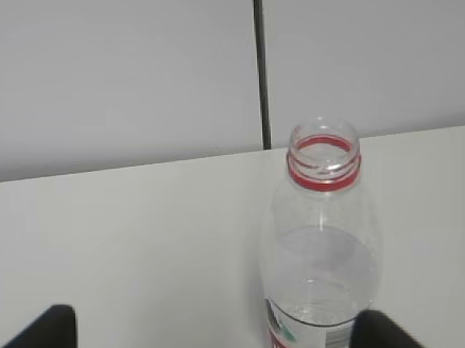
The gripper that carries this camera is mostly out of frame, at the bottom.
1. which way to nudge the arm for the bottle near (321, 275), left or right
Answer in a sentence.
For the bottle near (321, 275), it's right.
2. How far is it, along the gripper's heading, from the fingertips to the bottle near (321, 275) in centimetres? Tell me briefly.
12 centimeters forward.
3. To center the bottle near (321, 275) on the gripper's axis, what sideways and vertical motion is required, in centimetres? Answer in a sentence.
It's 5 centimeters right and 5 centimeters down in the gripper's frame.
